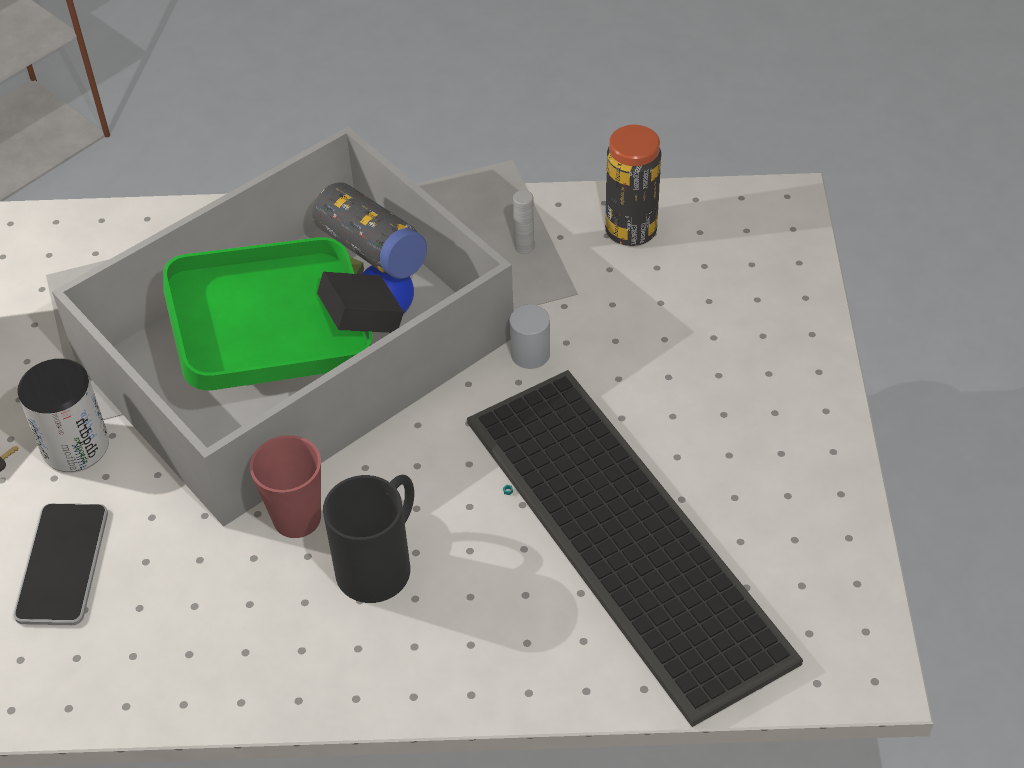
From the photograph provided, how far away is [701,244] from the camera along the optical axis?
6.654ft

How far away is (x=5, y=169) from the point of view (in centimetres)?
326.6

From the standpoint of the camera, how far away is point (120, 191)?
3.227 meters

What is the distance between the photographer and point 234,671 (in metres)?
1.674

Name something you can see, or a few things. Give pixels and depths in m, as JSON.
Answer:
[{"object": "keyboard", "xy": [635, 548], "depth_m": 1.733}, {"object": "cup", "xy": [286, 472], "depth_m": 1.770}]

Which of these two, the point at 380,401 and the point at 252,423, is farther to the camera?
the point at 380,401

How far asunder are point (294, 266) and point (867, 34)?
1938 millimetres

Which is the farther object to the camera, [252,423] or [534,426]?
[534,426]

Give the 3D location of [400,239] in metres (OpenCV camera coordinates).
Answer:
(-0.122, -0.159, 1.863)

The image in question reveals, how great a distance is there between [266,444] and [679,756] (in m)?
0.991

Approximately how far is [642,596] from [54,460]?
64.5 centimetres

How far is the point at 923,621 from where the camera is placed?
258.1 centimetres

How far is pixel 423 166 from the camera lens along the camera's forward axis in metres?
3.249

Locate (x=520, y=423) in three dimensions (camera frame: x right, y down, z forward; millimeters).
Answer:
(9, 43, 1841)

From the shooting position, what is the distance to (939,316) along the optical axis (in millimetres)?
2972

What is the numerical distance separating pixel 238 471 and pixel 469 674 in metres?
0.318

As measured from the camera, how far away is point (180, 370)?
1.918 metres

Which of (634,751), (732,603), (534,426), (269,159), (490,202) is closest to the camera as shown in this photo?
(732,603)
